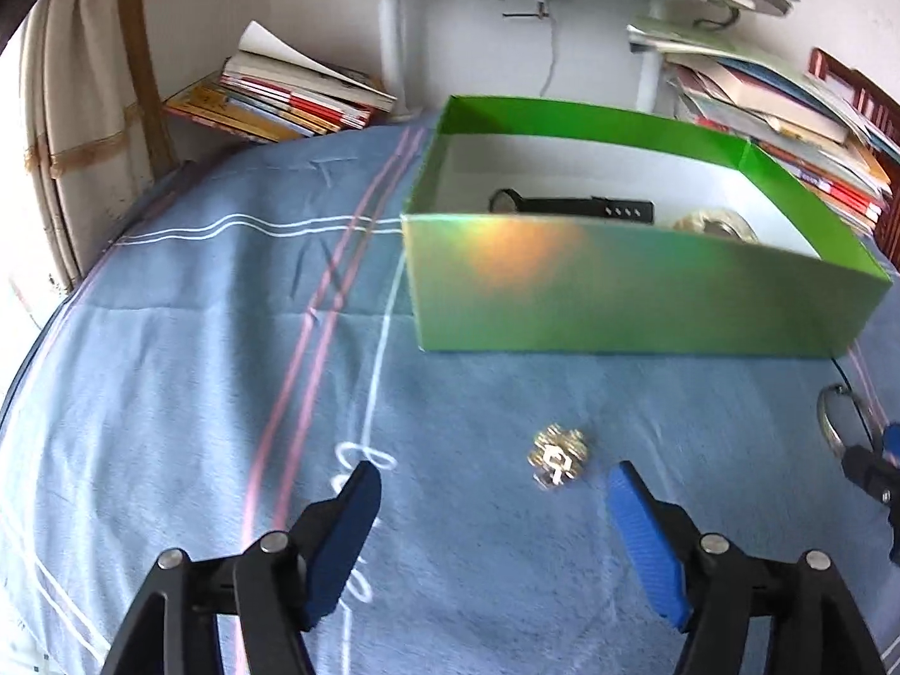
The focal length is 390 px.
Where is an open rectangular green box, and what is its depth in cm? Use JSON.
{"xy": [620, 292], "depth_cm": 15.1}
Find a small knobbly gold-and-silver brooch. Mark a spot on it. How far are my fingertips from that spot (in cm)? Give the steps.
Where the fingertips would meet: at (491, 466), depth ≈ 13.1 cm
Small knobbly gold-and-silver brooch: at (557, 457), depth ≈ 14.1 cm
Ahead = object depth - fingertip depth = 14.1 - 13.1 = 1.0 cm
Right of the fingertips ≈ 2.4 cm
Down from the fingertips ≈ 0.0 cm
Straight-line distance = sqrt(ahead^2 + right^2 + down^2) = sqrt(1.0^2 + 2.4^2 + 0.0^2) = 2.6 cm
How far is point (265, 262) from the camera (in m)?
0.228
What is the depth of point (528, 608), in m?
0.114
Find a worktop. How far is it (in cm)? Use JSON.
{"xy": [177, 375], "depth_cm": 16.9}
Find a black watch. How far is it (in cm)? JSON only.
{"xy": [569, 207], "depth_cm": 23.3}
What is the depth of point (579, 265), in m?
0.140
